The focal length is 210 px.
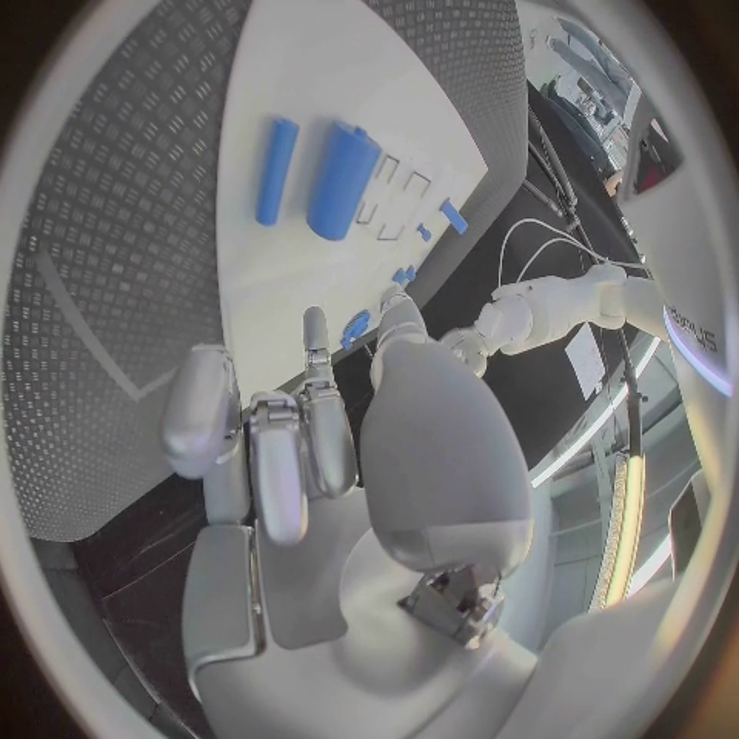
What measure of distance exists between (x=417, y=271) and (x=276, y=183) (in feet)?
1.270

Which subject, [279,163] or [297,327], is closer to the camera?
[279,163]

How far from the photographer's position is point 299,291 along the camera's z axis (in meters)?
0.208

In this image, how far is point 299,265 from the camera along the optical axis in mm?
178

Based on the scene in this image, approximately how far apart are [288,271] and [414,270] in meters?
0.296

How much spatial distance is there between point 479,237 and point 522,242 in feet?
0.578

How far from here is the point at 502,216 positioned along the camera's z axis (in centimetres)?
57.4

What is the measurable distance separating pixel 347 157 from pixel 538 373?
120.9 centimetres

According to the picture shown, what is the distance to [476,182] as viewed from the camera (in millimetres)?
273

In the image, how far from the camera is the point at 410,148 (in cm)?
14.4

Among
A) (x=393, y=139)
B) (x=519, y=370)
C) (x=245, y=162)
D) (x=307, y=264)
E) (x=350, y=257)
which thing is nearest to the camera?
(x=245, y=162)

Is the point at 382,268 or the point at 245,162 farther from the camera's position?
the point at 382,268

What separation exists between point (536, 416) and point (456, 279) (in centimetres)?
74.8

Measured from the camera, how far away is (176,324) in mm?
119

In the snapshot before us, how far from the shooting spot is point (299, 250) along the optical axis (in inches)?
6.42

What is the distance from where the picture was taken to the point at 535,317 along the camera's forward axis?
1.035ft

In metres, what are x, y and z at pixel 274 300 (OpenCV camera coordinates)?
(-0.086, -0.053, 0.190)

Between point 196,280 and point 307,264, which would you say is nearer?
point 196,280

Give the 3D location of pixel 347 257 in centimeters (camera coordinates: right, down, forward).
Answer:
(-1.8, -9.8, 22.0)

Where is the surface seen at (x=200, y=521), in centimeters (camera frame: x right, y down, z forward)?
(-60.2, 45.5, 55.6)

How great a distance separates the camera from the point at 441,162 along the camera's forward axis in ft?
0.600

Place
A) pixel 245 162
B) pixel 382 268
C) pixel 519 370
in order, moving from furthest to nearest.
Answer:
1. pixel 519 370
2. pixel 382 268
3. pixel 245 162

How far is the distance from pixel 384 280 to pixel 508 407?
995 millimetres
